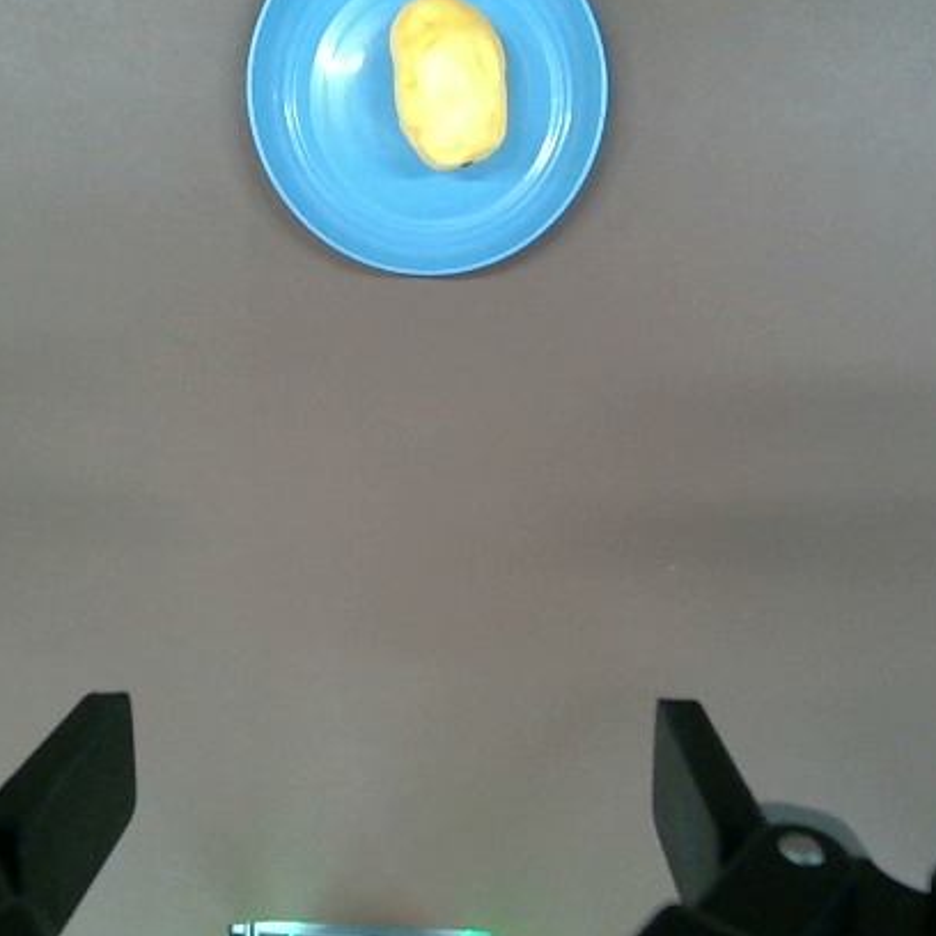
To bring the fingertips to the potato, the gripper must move 0.8 cm right, 18.6 cm up and 32.1 cm forward.
